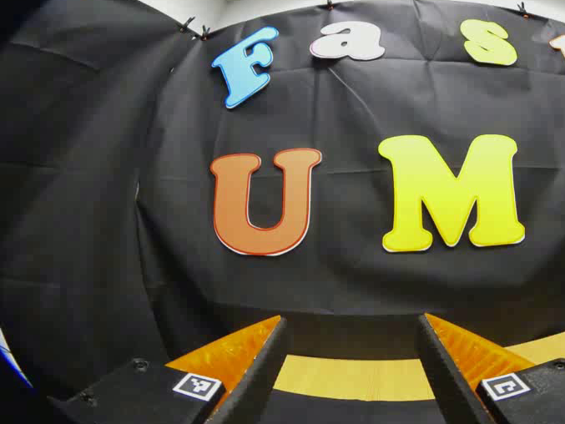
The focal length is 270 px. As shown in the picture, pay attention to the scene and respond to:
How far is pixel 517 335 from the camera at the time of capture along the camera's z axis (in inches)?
17.86

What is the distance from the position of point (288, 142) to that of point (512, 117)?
2.138 ft

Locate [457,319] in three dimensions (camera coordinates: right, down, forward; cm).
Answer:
(43.3, 32.6, 53.0)

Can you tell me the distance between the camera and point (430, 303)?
0.562 m

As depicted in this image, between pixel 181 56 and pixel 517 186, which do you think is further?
pixel 181 56

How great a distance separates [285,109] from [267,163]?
0.181m

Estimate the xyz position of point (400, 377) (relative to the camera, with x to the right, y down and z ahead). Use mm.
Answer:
(235, 436, 457)

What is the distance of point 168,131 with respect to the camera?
0.817 m

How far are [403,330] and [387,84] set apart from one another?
2.497 ft

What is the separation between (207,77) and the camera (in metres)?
0.791

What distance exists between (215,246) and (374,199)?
0.455m

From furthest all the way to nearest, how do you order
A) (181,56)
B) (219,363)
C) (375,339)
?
1. (181,56)
2. (375,339)
3. (219,363)

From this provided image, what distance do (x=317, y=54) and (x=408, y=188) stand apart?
530mm

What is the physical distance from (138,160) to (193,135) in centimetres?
24.8

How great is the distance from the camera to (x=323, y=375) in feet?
1.710

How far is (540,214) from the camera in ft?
1.481

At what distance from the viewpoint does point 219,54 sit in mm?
789

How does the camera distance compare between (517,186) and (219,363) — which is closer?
(219,363)

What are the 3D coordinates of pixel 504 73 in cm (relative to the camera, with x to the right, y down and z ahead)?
(63.4, -50.5, 50.0)

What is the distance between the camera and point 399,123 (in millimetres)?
604

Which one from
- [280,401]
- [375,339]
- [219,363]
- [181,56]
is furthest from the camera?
[181,56]

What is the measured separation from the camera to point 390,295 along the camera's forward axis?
1.967ft

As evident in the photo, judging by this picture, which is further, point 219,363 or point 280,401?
point 280,401
